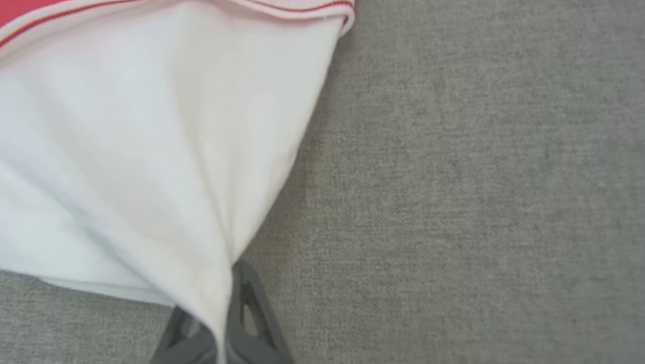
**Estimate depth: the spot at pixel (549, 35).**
about 0.160 meters

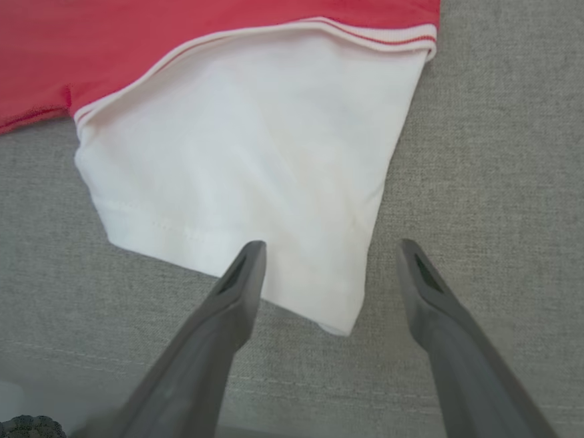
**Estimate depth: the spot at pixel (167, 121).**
about 0.146 meters

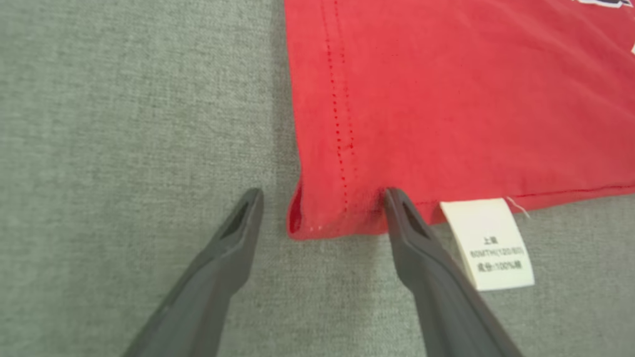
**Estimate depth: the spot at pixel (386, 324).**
about 0.102 meters

